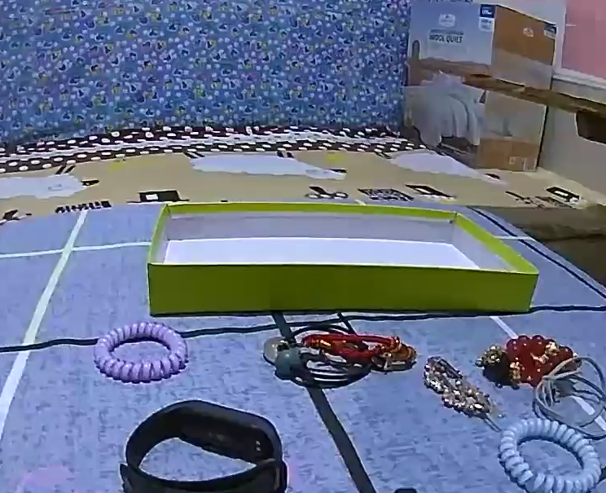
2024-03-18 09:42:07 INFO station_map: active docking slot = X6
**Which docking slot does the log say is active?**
The active docking slot is X6.

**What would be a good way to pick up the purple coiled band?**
Gently pinch one side of the ring.

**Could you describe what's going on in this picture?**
An open, shallow green tray with a white inside sits on a blue cloth with crossing lines. In front of it lie coiled bands, some bracelets and a black wristband, while a wool quilt package stands in the background near a patterned blue backdrop.

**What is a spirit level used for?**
A spirit level is used to check whether a surface is perfectly horizontal or vertical.

**How much depth separates the spot at 298,415 from the green box seen at 337,293 (centimetres)? Leave out the unit.**
10.2

